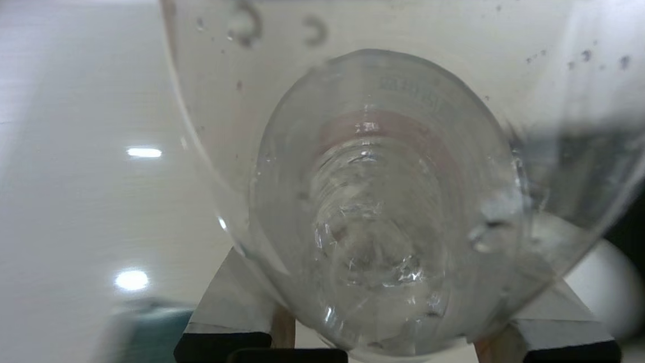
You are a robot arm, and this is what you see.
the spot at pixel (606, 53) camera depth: 51.5 cm
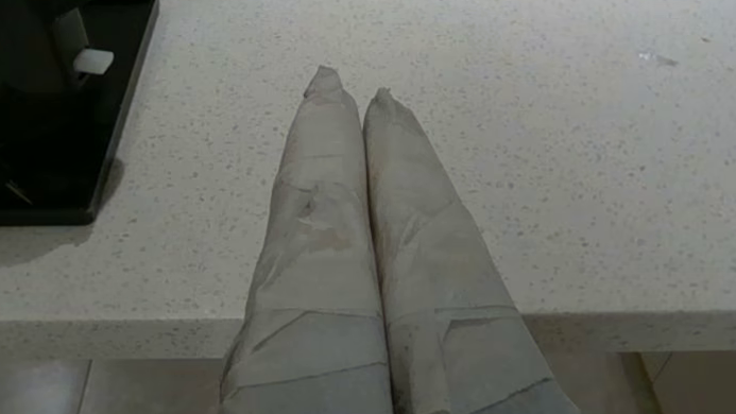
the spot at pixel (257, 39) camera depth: 49.1 cm
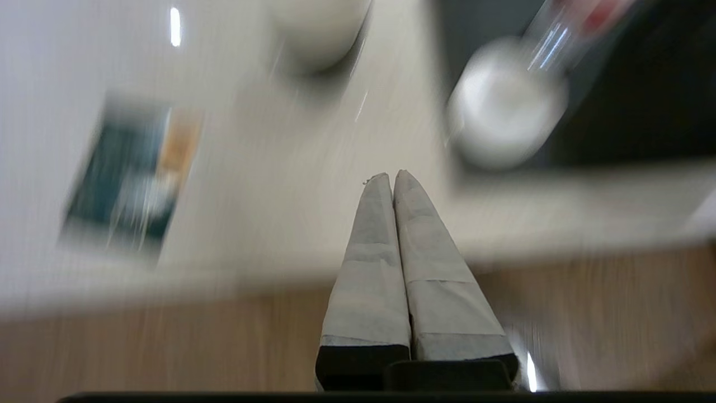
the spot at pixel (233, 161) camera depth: 35.7 cm
